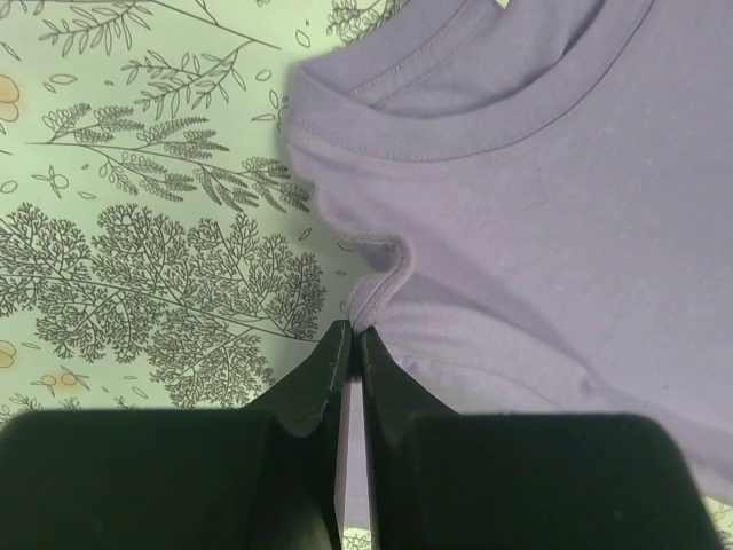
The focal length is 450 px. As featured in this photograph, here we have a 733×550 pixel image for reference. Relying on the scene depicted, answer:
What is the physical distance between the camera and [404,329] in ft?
0.71

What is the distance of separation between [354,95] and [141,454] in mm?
177

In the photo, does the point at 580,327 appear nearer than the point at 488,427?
No

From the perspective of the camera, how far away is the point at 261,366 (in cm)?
22.8

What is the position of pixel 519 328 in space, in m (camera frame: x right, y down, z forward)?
(0.087, 0.026, 0.240)

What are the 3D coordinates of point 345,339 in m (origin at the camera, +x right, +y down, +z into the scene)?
(-0.003, 0.017, 0.124)

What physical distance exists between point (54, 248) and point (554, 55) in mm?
230

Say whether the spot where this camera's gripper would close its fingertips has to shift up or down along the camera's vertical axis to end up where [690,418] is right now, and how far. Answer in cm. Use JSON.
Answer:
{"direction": "down", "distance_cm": 7.4}

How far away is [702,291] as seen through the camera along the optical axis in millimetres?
248

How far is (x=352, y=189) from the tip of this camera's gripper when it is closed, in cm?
7.4

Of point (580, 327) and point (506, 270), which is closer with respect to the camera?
point (506, 270)

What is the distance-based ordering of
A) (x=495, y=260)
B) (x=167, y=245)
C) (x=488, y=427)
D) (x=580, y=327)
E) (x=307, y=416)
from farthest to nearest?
1. (x=580, y=327)
2. (x=495, y=260)
3. (x=167, y=245)
4. (x=307, y=416)
5. (x=488, y=427)

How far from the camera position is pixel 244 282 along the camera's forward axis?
0.688ft

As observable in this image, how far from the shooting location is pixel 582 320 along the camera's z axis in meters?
0.24

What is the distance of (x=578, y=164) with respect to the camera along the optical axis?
0.21m

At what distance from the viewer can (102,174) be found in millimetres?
183

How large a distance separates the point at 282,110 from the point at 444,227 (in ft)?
0.29

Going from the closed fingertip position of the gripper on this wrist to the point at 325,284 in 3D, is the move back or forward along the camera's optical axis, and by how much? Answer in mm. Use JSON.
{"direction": "forward", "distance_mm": 66}

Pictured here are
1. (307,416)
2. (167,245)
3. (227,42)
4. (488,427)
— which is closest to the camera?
(488,427)

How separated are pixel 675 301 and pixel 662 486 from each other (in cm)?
26.8

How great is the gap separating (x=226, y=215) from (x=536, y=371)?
7.28 inches

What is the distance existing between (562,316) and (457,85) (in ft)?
0.44

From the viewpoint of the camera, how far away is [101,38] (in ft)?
0.54

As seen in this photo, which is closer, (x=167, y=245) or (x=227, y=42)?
(x=227, y=42)

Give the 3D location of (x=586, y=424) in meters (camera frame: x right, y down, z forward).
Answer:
(0.017, 0.011, 0.033)

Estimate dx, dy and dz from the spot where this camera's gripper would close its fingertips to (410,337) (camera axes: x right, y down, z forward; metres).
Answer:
(0.027, 0.010, 0.071)

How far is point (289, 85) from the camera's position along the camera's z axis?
180 millimetres
